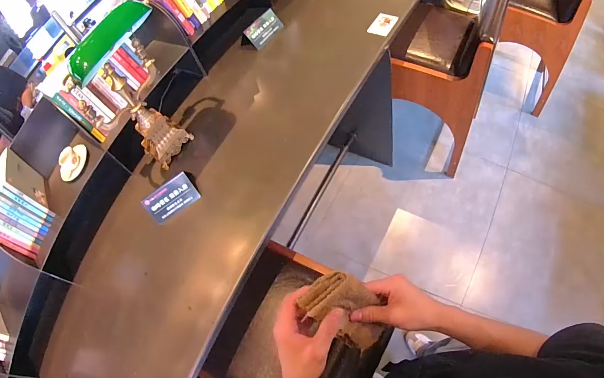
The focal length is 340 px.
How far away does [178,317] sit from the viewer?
2.506 ft

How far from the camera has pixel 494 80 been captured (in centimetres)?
183.3

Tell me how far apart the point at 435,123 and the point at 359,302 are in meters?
1.562

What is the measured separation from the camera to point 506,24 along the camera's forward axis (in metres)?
1.340

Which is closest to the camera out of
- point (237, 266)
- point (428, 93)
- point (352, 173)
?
point (237, 266)

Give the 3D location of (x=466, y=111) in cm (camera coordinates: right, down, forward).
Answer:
(62.1, -30.1, 116.8)

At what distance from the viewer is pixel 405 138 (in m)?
1.752

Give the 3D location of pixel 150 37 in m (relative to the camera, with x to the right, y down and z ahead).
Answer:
(-0.569, -0.535, 1.060)

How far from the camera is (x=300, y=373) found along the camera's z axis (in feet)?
1.262

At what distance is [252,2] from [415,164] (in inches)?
45.60

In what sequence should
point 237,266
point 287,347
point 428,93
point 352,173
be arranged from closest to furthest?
point 287,347, point 237,266, point 428,93, point 352,173

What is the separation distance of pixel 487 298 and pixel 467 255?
0.235 metres

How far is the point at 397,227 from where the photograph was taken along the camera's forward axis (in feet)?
5.322

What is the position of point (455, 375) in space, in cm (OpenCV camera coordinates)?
(18.0, 23.3, 34.2)

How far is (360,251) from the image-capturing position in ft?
5.247

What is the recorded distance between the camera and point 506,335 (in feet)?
1.204

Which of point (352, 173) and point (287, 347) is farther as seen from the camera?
point (352, 173)

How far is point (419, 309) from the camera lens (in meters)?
0.412

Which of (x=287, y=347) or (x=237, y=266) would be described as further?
(x=237, y=266)

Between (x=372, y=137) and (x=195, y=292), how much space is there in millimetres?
1153

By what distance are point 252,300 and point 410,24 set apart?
117.9 cm

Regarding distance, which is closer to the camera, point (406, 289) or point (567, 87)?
point (406, 289)

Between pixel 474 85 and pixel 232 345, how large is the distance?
1134 millimetres
